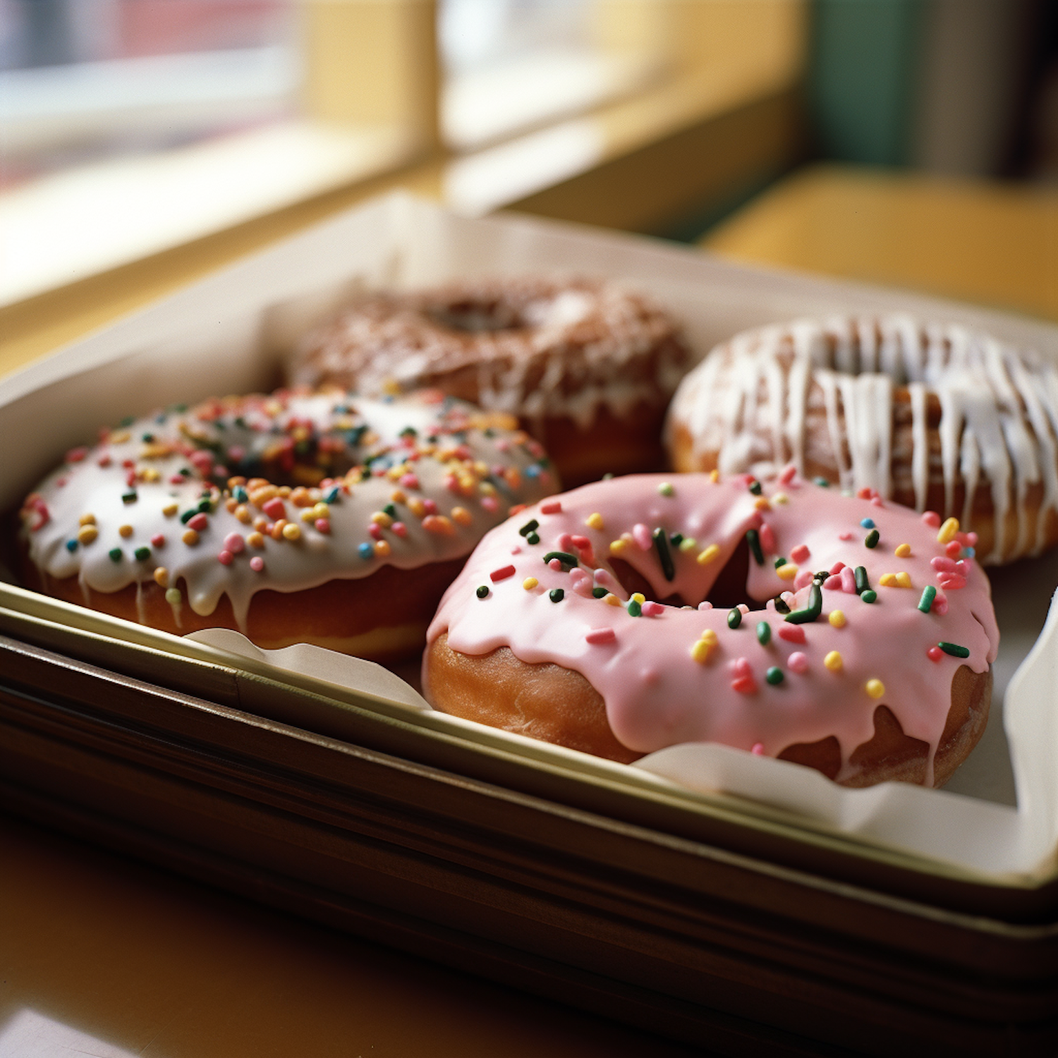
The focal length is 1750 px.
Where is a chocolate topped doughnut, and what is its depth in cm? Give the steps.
Location: (518, 361)
Opposite edges: (309, 336), (674, 386)
Apparent span = √((674 - 309)² + (386 - 336)²) = 368 px
Real span ≈ 8.8 cm
Depth = focal length × real span / apparent span = 1750 × 8.8 / 368 = 41.8 cm
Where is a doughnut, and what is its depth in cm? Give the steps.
Location: (724, 626)
Opposite edges: (440, 609), (994, 643)
Apparent span = √((994 - 440)² + (643 - 609)²) = 555 px
Real span ≈ 9.5 cm
Depth = focal length × real span / apparent span = 1750 × 9.5 / 555 = 30.0 cm
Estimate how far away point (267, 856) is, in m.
0.286
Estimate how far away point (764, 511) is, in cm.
32.9
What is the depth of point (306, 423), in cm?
37.8
